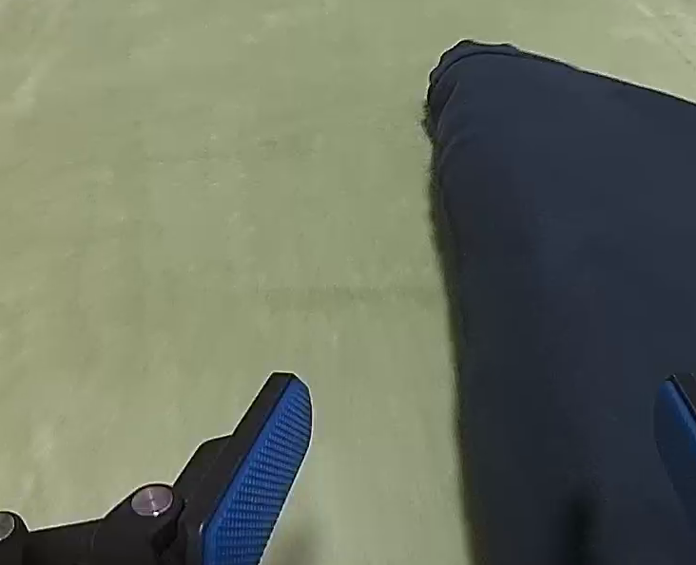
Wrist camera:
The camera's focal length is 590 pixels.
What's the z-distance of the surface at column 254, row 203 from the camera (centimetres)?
29.5 cm.
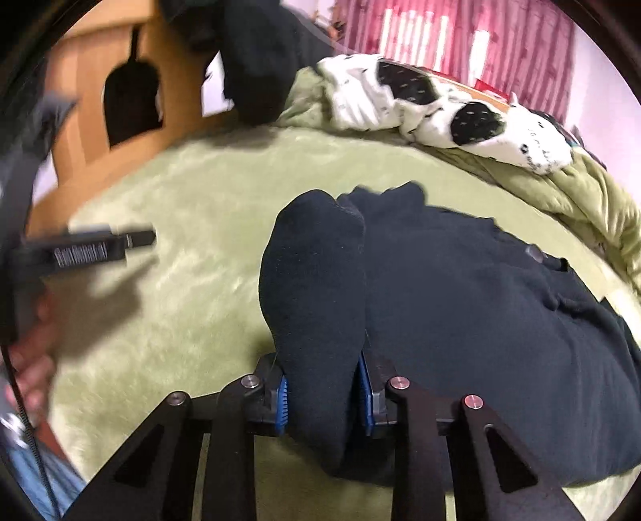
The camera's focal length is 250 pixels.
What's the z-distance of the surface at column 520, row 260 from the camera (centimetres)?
22.5 cm.
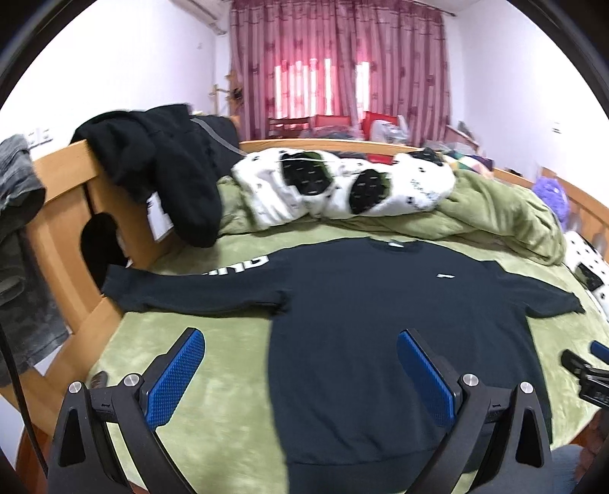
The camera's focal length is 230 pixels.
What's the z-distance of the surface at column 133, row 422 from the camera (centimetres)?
4.4 cm.
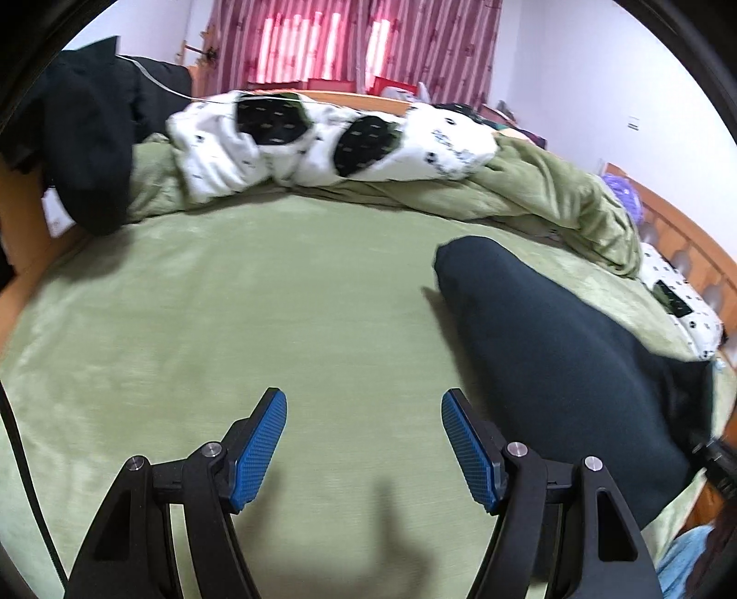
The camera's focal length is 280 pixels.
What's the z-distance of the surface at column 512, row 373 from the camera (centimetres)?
19.5 cm.
